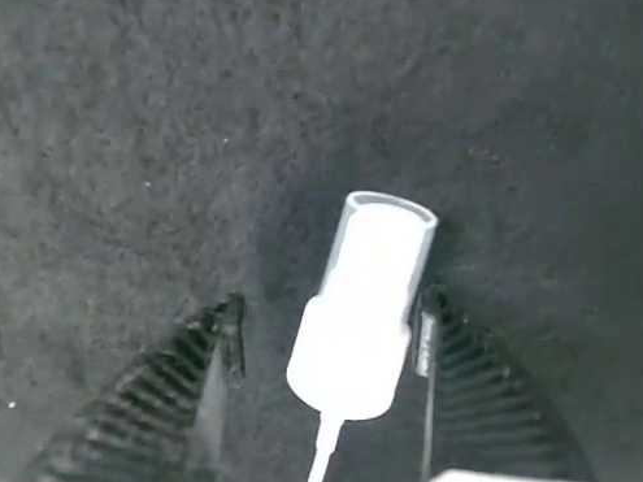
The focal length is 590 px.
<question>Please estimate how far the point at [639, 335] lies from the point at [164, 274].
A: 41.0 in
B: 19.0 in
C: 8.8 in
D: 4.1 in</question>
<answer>D</answer>
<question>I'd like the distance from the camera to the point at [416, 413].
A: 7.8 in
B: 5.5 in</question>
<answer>B</answer>
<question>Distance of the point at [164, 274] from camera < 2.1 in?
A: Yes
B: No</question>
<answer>B</answer>
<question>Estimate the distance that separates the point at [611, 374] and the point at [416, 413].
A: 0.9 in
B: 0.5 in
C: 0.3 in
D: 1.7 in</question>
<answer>D</answer>
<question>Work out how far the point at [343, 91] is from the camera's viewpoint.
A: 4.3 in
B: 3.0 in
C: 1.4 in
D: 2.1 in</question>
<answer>A</answer>
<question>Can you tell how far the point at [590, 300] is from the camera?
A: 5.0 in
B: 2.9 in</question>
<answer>A</answer>
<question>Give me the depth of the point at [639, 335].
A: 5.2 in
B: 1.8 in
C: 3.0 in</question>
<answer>A</answer>
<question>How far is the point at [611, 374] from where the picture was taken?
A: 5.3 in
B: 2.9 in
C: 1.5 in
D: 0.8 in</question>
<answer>A</answer>
